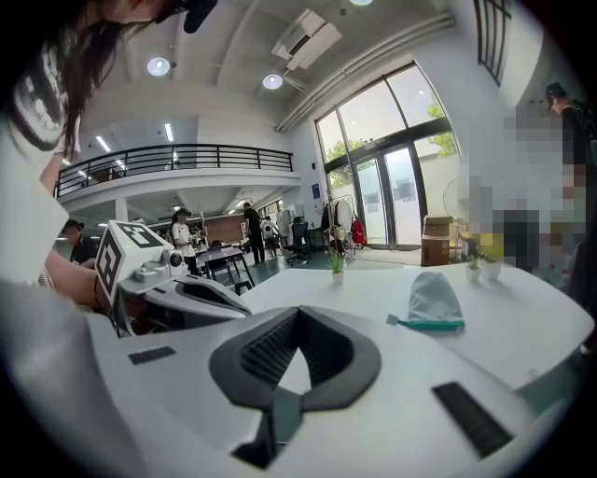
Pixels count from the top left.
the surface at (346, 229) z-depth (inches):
136
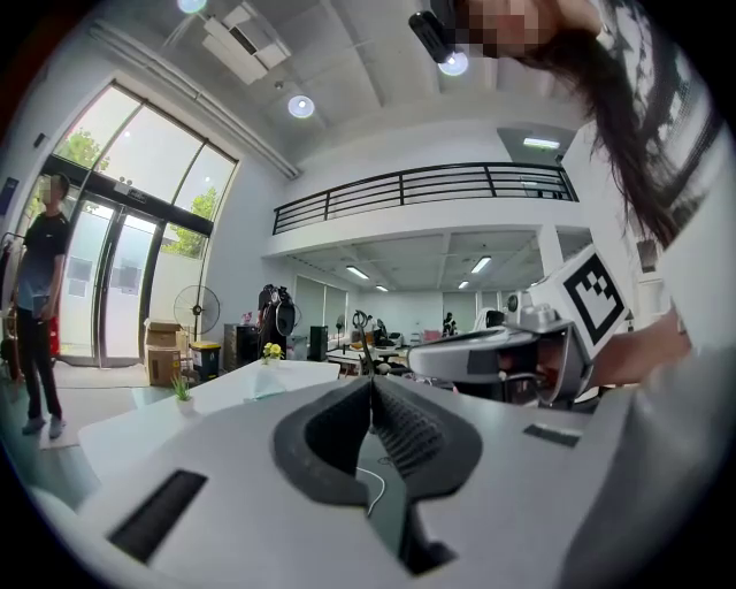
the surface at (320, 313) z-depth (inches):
227
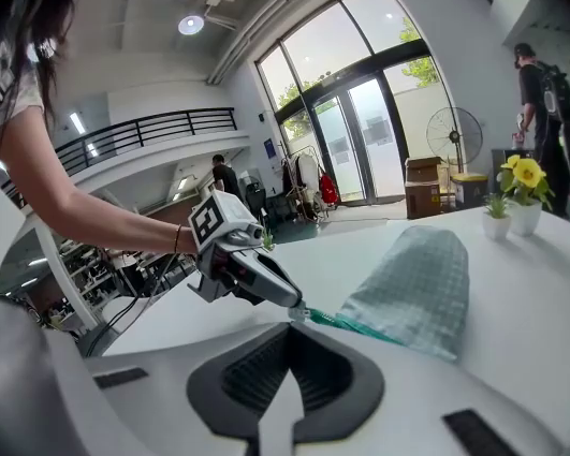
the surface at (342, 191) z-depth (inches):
138
